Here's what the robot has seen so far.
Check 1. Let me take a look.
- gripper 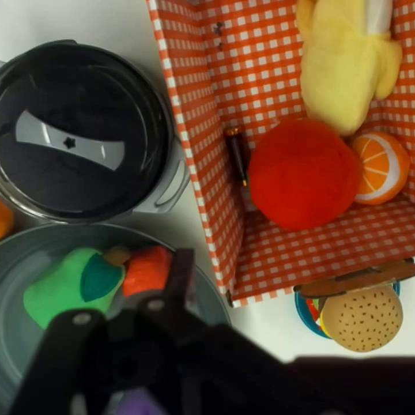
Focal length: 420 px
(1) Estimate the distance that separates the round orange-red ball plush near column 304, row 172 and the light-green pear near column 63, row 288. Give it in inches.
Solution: 7.8 inches
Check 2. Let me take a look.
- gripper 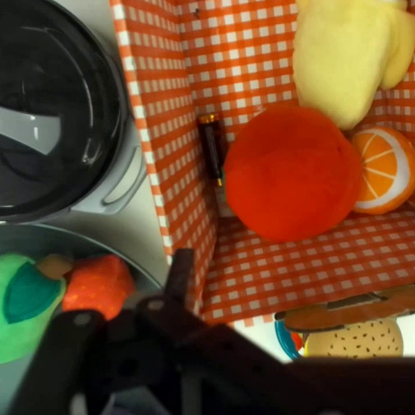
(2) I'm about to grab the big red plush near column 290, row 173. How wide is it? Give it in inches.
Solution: 3.0 inches
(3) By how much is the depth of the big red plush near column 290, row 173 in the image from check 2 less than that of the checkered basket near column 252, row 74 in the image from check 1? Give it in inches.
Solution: 4.4 inches
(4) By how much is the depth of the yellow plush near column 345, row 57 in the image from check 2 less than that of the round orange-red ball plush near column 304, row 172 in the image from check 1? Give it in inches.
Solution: 2.0 inches
